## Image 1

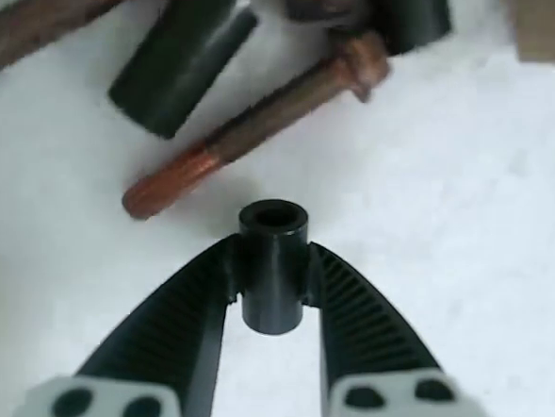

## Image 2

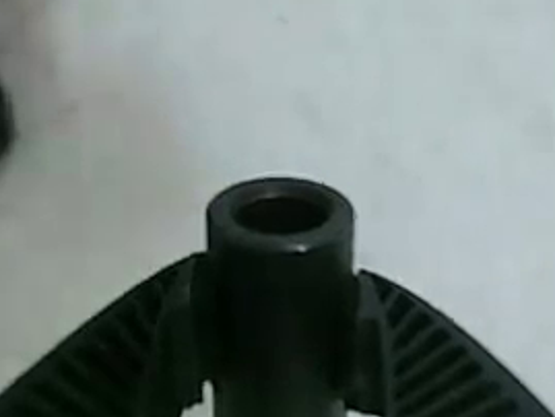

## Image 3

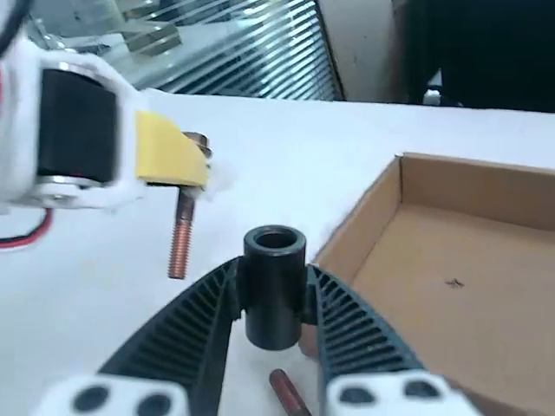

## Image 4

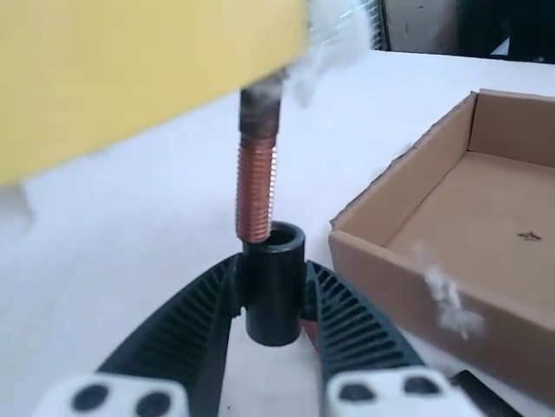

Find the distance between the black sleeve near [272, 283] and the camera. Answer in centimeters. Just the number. 11.5
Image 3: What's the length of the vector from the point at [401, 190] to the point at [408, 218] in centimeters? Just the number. 2.2
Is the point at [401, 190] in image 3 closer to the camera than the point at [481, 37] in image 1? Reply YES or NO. NO
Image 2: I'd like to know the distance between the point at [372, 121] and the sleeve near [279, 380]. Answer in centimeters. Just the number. 6.1
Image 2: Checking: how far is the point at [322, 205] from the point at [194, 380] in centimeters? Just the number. 2.8
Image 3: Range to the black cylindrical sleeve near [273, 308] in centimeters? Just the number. 12.2
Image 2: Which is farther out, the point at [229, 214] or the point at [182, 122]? point at [182, 122]
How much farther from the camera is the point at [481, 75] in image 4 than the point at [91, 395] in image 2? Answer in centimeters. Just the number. 24.4
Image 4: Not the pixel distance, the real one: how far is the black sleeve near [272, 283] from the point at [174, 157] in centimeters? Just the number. 24.1
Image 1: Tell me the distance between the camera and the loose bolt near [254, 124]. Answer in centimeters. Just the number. 11.3
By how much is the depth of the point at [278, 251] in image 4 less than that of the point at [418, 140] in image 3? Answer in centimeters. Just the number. 24.8
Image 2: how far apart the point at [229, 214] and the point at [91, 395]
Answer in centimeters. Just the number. 3.1
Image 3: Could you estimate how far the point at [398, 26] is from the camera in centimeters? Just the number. 123.1
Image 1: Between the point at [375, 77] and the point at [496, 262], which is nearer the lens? point at [375, 77]
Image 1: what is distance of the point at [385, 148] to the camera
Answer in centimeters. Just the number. 12.7
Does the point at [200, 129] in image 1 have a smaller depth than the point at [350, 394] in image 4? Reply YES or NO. NO
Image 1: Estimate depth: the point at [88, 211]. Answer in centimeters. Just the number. 11.8
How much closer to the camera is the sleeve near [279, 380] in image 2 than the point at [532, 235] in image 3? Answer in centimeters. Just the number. 12.1
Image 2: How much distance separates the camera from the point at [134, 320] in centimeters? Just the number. 11.6
